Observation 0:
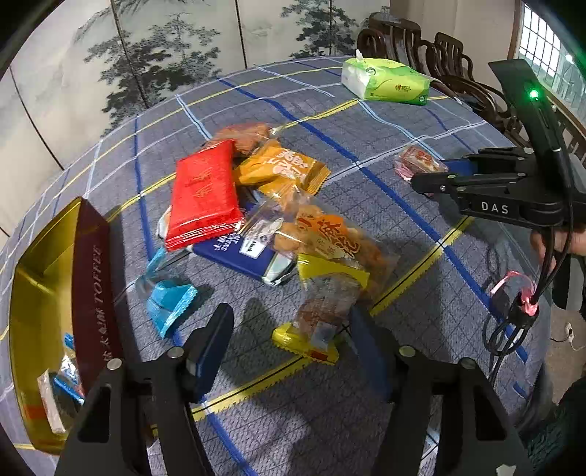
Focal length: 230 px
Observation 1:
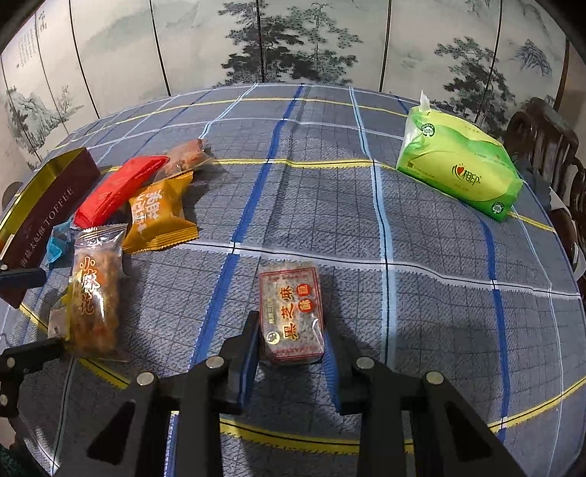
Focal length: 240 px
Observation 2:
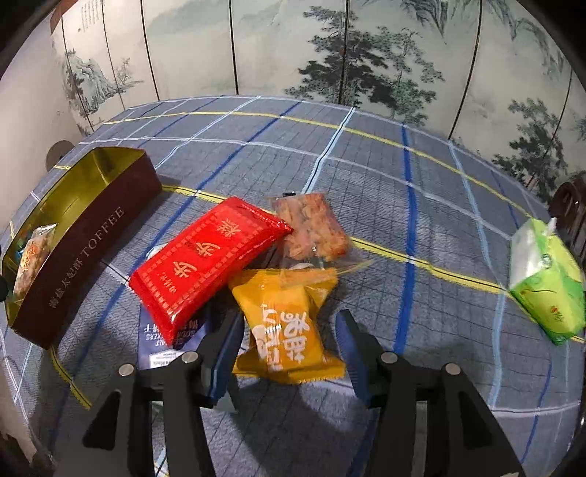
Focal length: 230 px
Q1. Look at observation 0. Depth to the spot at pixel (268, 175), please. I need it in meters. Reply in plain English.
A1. The spot at pixel (268, 175) has a depth from the camera of 0.168 meters.

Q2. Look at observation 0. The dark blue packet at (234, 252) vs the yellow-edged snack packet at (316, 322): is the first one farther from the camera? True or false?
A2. True.

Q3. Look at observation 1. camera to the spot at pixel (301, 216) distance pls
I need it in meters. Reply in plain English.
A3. The distance between the lens and the spot at pixel (301, 216) is 0.173 meters.

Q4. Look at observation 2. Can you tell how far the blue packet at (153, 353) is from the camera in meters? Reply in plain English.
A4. The camera is separated from the blue packet at (153, 353) by 0.107 meters.

